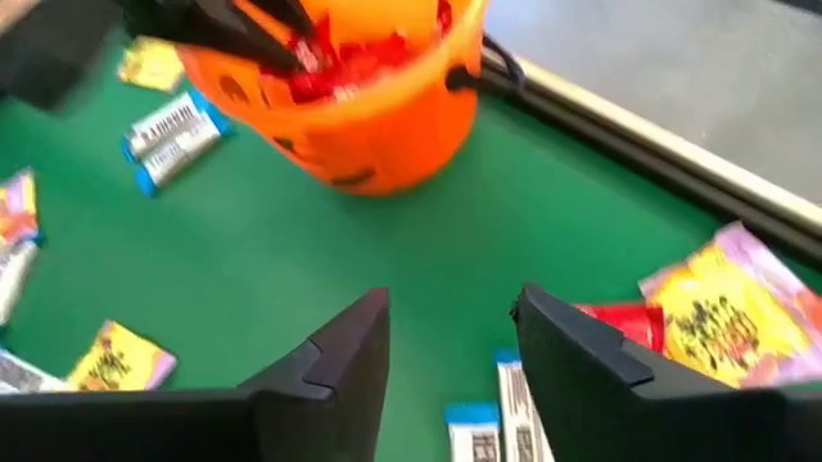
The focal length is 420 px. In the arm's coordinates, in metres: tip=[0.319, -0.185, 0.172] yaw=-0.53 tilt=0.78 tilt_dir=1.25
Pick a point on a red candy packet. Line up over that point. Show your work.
Red candy packet: at (637, 318)
Going straight down, the gripper lands at: (489, 364)
Gap right in the image ≈ 0.092 m
Gap up in the image ≈ 0.025 m
Image right, in the arm's axes = (cos(yaw), sin(yaw)) = (cos(-0.53), sin(-0.53)) = (0.863, -0.506)
Image up, in the arm's axes = (-sin(yaw), cos(yaw)) = (0.506, 0.863)
Move = gap right × image right + gap up × image up = 0.092 × (0.863, -0.506) + 0.025 × (0.506, 0.863) = (0.092, -0.025) m
Goal = tip + move = (0.319, -0.185) + (0.092, -0.025) = (0.411, -0.210) m
Distance to move = √(0.092² + (-0.025)²) = 0.095 m
Lined up before the move (within 0.02 m)? 0.095 ≥ 0.02, so no
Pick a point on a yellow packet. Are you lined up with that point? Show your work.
Yellow packet: at (126, 365)
Going straight down, the gripper lands at: (489, 364)
Gap right in the image ≈ -0.266 m
Gap up in the image ≈ 0.002 m
Image right, in the arm's axes = (cos(yaw), sin(yaw)) = (cos(-0.53), sin(-0.53)) = (0.863, -0.506)
Image up, in the arm's axes = (-sin(yaw), cos(yaw)) = (0.506, 0.863)
Move = gap right × image right + gap up × image up = -0.266 × (0.863, -0.506) + 0.002 × (0.506, 0.863) = (-0.229, 0.136) m
Goal = tip + move = (0.319, -0.185) + (-0.229, 0.136) = (0.090, -0.049) m
Distance to move = √((-0.229)² + 0.136²) = 0.266 m
Lined up (within 0.02 m)? 0.266 ≥ 0.02, so no
